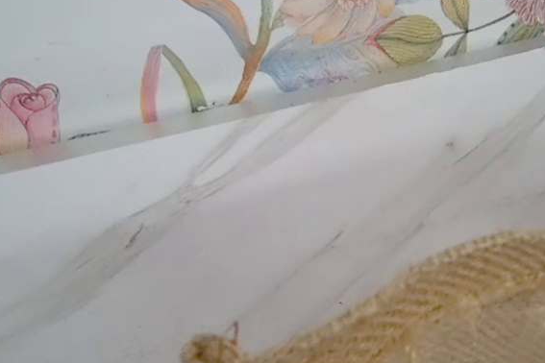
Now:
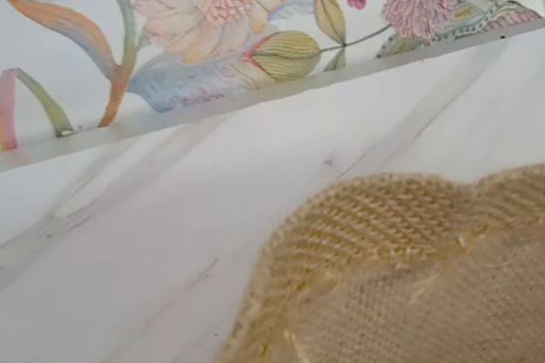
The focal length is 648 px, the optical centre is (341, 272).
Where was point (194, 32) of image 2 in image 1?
[325, 14]
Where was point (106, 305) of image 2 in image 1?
[237, 269]
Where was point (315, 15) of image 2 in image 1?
[441, 0]
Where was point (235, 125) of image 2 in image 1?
[358, 105]
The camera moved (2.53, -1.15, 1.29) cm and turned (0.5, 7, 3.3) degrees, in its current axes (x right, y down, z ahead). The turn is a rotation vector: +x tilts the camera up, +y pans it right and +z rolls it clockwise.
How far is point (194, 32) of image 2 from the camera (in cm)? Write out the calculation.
Match in image 1: (325, 14)
Lens distortion: small, but non-square pixels can throw off triangulation
Depth by eye ≈ 47.7 cm
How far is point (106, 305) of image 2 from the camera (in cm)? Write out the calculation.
Match in image 1: (237, 269)
Lens distortion: small
Without the rotation = (237, 269) rotated by (-0.5, -7, -3.3) degrees = (154, 283)
Shift in x = 154 - 106 = 48 px
Pixels from centre = 154 - 341 = -187 px
Depth = (focal length * move right - pixels from centre * move ahead) / shift = (648 * 2.53 - (-187) * 1.29) / 48 = (1639.44 - (-241.23)) / 48 = 1880.67 / 48 = 39.2 cm
